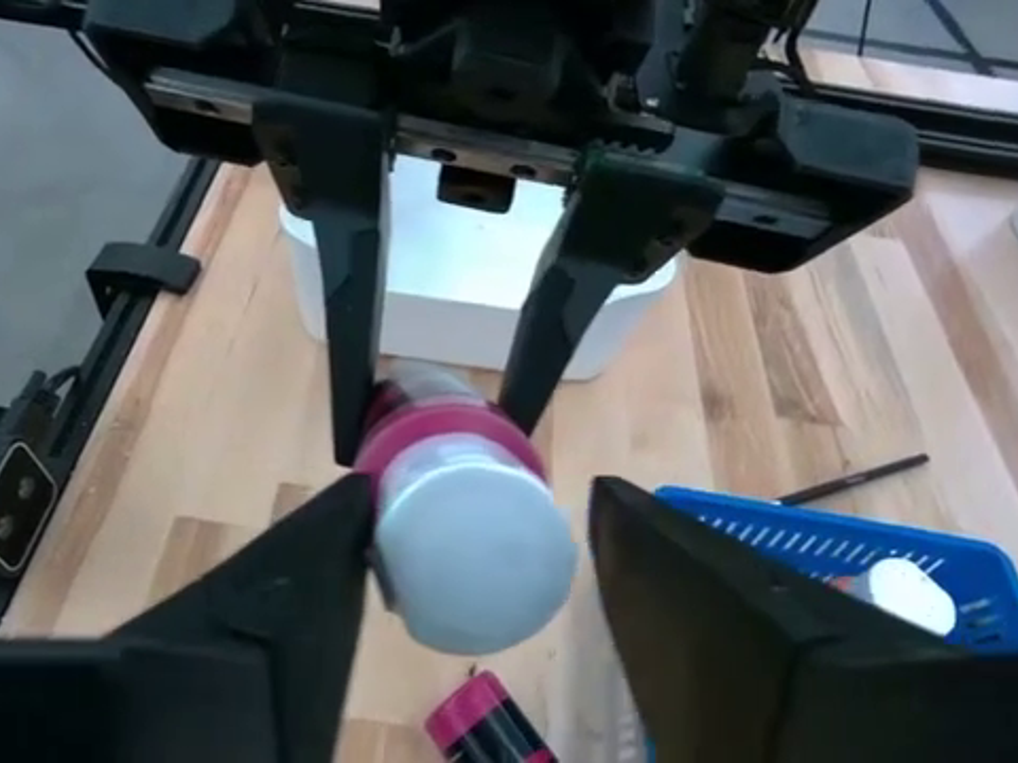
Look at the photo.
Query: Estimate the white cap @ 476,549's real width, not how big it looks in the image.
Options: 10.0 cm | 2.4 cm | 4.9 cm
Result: 2.4 cm
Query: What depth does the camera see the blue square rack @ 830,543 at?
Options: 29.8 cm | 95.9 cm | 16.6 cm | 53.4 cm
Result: 29.8 cm
